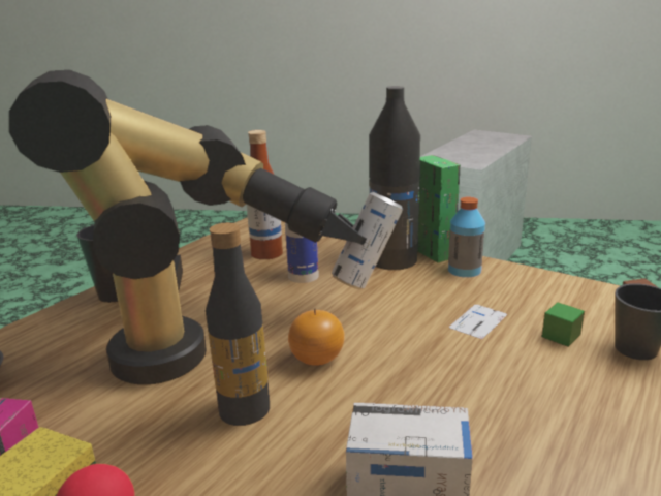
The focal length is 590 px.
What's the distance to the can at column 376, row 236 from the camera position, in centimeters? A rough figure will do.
The depth at the can at column 376, row 236 is 82 cm.
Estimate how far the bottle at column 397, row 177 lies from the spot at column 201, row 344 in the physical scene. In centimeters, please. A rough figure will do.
The Euclidean distance from the spot at column 201, row 344 to the bottle at column 397, row 177 measures 41 cm.
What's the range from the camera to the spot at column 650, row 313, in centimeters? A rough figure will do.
In camera coordinates, the spot at column 650, row 313 has a depth of 72 cm.
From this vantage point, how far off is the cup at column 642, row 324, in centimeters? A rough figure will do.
Judging by eye, the cup at column 642, row 324 is 73 cm from the camera.
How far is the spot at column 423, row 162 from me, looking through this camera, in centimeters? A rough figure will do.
Measured from the camera, the spot at column 423, row 162 is 103 cm away.
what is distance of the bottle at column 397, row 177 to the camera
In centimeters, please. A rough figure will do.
Seen from the camera, the bottle at column 397, row 177 lies at a depth of 97 cm.
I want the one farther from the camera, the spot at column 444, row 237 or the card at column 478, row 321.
From the camera's viewpoint, the farther of the spot at column 444, row 237 and the card at column 478, row 321 is the spot at column 444, row 237.
